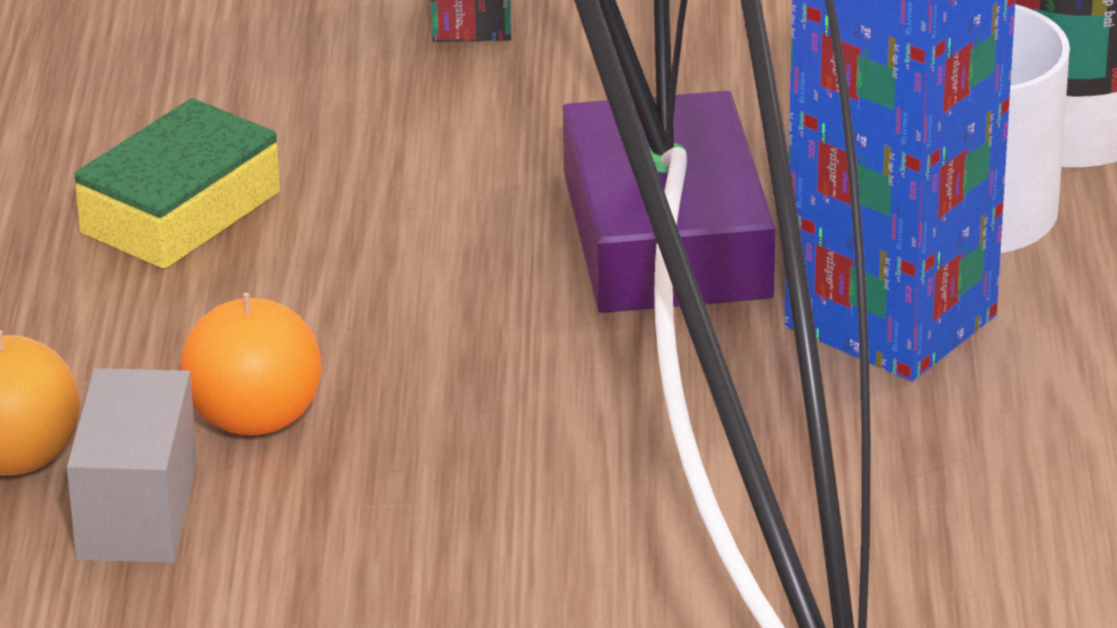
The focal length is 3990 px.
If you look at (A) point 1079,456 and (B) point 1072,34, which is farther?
(B) point 1072,34

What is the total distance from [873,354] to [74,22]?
50.3 centimetres

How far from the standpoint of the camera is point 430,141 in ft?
6.426

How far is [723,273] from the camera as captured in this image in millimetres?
1828

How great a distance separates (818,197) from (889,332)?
0.226 ft

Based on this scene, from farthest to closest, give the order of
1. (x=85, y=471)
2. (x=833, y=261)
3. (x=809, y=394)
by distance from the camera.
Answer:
(x=833, y=261) → (x=85, y=471) → (x=809, y=394)

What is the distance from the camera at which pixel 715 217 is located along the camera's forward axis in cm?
182.2

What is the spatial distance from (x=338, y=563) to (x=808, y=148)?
11.08 inches

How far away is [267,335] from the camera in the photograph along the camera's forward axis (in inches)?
68.05

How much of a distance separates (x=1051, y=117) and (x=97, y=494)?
0.486 meters

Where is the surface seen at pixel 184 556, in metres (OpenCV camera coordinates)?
(-0.158, 0.103, 1.688)

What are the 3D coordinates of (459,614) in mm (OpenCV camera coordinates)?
(-41, 125, 1653)

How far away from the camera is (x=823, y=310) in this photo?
5.907 ft

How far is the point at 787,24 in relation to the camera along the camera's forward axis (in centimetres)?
204.8

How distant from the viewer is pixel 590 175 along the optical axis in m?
1.853

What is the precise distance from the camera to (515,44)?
2035 mm

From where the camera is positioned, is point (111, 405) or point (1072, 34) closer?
point (111, 405)
